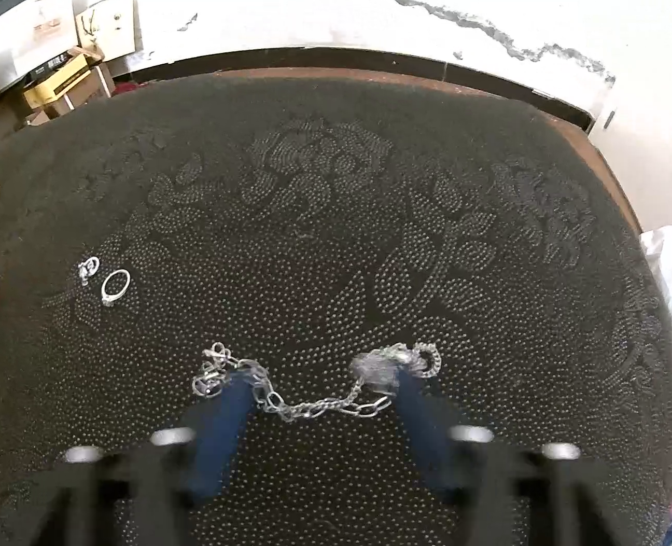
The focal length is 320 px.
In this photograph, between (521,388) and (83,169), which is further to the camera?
(83,169)

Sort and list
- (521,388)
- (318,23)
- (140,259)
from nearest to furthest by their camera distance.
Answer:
(521,388) → (140,259) → (318,23)

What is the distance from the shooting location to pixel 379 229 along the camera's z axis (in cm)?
16.2

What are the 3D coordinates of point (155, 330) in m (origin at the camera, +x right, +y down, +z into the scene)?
(-0.085, 0.026, 0.130)

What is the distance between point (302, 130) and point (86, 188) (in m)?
0.176

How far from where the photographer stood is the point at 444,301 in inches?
5.55

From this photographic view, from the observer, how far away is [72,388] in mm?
111

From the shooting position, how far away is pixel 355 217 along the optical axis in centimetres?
16.6

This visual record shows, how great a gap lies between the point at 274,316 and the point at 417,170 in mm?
125

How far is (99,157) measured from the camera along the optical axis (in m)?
0.207

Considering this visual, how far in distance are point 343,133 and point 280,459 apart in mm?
199

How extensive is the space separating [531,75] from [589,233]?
56.54 inches

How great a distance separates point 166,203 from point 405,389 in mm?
167

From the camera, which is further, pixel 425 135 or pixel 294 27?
pixel 294 27

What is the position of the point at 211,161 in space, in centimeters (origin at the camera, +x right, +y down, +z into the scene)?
(-8.2, -7.6, 19.2)

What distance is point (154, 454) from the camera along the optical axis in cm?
6.1

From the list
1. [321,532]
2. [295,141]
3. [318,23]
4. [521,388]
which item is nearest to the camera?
[321,532]

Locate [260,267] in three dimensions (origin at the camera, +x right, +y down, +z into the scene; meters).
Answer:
(-0.036, -0.003, 0.149)

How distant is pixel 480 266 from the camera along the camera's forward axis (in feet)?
0.499

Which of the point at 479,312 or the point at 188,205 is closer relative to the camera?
the point at 479,312

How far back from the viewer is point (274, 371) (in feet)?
0.405

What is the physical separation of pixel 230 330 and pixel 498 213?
0.162 m

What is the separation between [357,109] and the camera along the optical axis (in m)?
0.226
